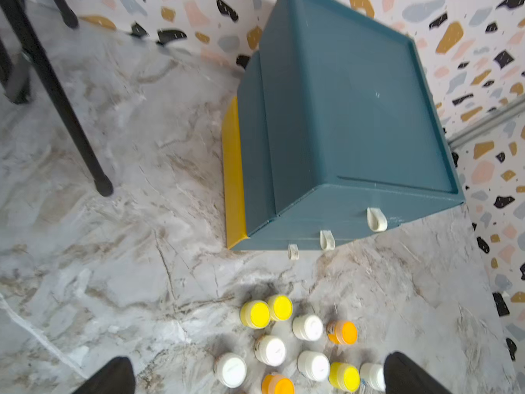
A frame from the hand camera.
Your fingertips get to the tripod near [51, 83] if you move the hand 7.0 inches left, 3.4 inches up and 7.4 inches forward.
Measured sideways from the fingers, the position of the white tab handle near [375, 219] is 4.5 inches right.
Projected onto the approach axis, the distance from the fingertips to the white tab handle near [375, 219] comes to 6.4 inches.
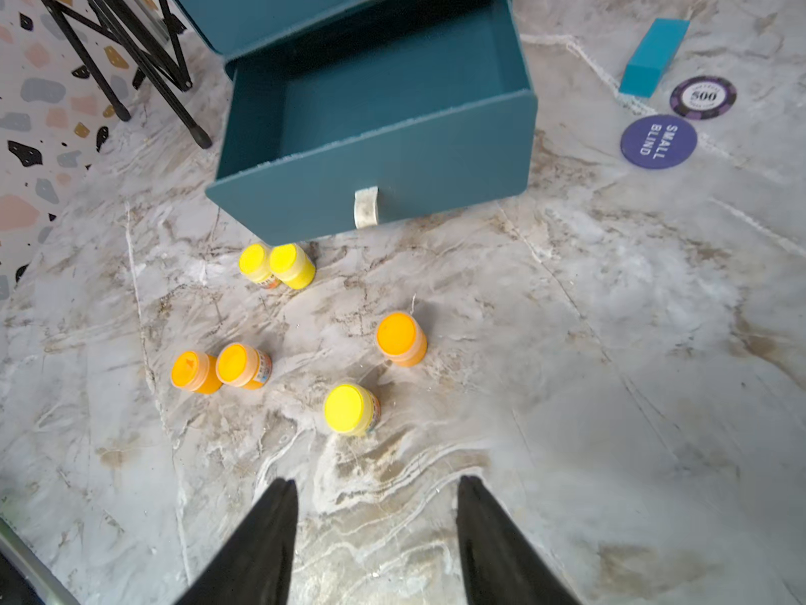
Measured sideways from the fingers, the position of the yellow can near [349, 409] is 0.8 inches left.
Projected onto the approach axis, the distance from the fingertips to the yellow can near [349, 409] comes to 4.7 inches.
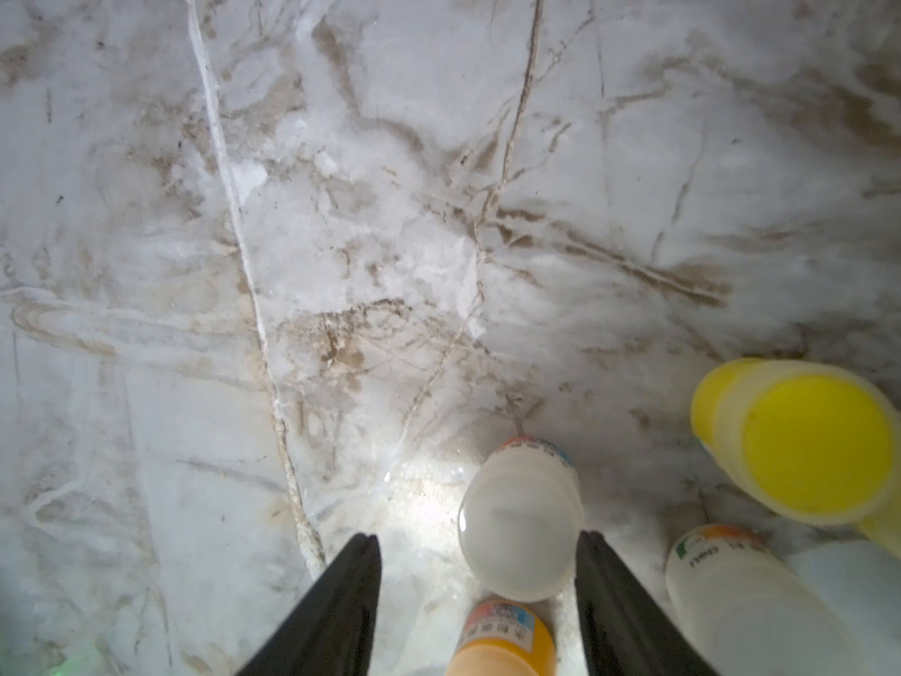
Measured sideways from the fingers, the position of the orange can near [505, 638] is 0.3 inches right.
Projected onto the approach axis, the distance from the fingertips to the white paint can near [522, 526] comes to 0.3 inches.
